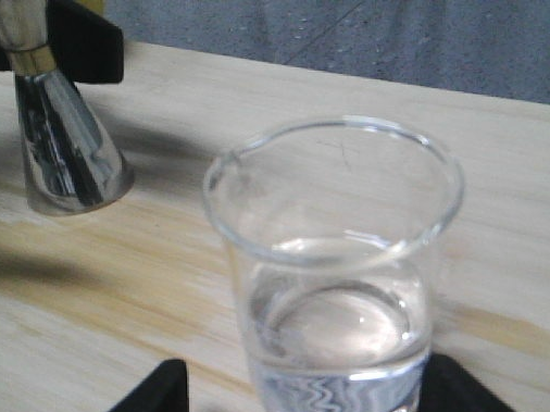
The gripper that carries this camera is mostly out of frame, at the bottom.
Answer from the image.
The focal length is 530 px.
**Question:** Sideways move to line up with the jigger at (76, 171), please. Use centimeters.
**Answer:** left by 8.3 cm

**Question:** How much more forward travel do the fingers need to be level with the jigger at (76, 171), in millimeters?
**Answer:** 92 mm

